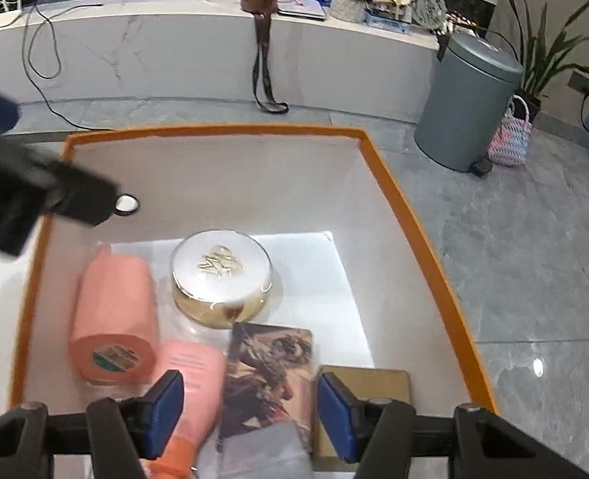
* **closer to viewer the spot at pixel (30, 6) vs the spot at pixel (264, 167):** the spot at pixel (264, 167)
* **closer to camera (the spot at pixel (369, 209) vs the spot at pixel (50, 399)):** the spot at pixel (50, 399)
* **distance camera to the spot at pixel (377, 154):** 27.5 centimeters
